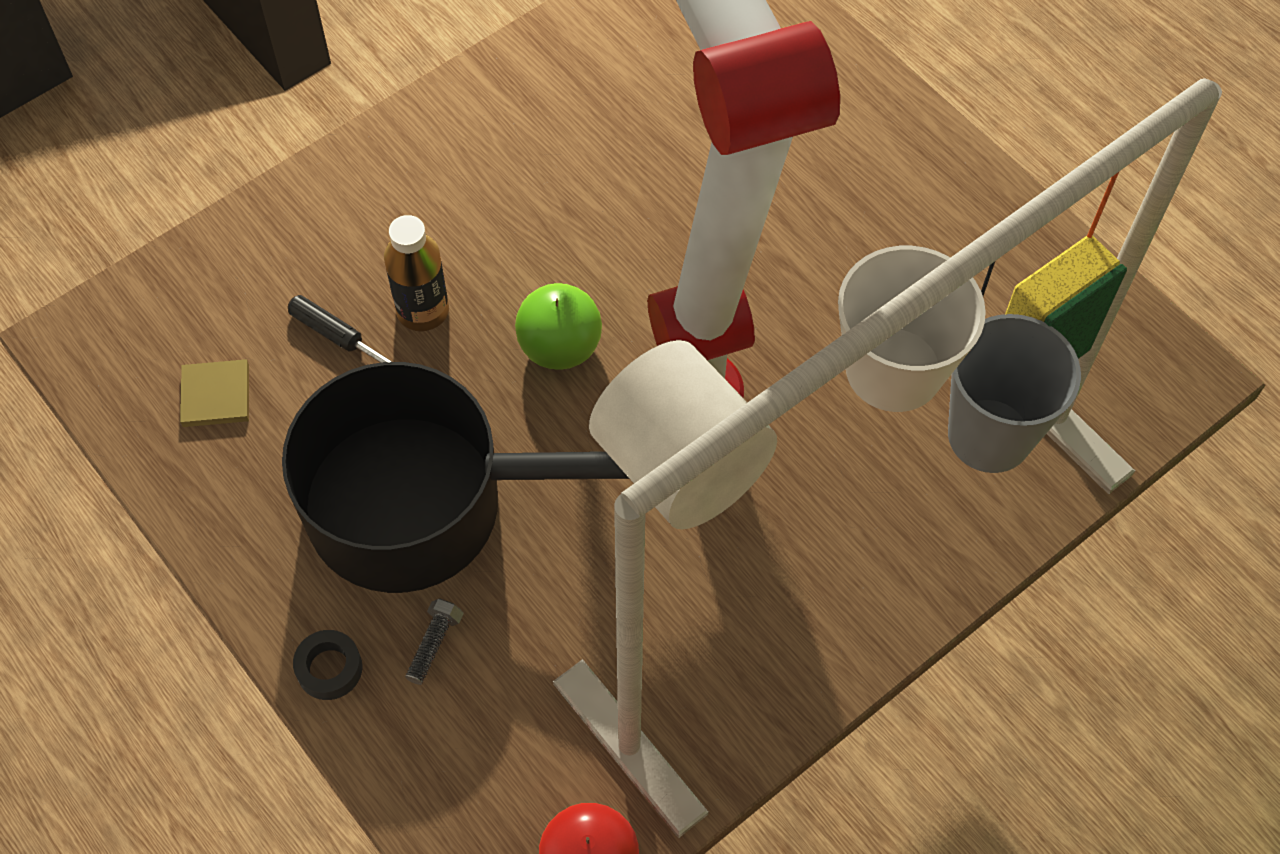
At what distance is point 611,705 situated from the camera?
1.38m

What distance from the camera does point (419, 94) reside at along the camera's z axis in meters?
1.68

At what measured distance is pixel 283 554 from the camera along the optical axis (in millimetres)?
1448

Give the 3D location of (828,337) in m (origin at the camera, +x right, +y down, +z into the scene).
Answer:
(0.170, -0.081, 1.550)

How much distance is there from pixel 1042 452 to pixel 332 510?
61.4 cm

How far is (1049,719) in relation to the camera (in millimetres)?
2365

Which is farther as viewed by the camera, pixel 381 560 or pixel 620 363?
pixel 620 363

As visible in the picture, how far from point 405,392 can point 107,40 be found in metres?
1.73

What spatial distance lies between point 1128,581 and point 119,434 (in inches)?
59.67

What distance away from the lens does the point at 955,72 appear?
9.488 ft

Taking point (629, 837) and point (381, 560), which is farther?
point (381, 560)

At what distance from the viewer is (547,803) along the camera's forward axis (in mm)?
1350

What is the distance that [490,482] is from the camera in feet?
4.56

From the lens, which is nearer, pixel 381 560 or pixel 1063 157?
pixel 381 560

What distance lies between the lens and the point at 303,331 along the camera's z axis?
155.0 cm

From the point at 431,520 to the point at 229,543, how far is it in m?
0.17

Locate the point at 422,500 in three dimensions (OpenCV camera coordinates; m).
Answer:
(-0.185, 0.063, 1.467)
